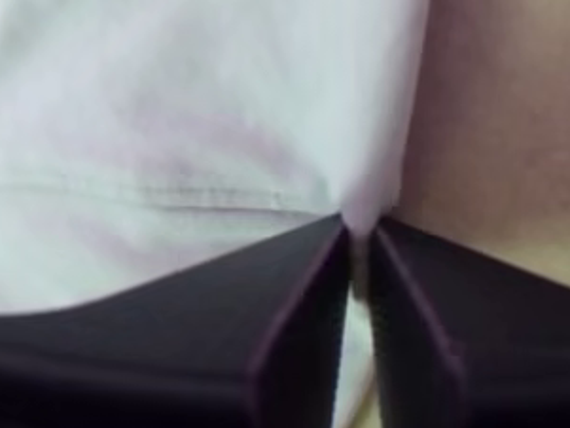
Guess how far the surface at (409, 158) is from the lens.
The depth is 11 cm.
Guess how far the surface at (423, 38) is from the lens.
The depth is 10 cm.
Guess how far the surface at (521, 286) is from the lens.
The depth is 7 cm.
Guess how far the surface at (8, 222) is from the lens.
The depth is 15 cm.
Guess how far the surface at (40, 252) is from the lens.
The depth is 15 cm.
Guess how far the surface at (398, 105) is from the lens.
The depth is 10 cm.
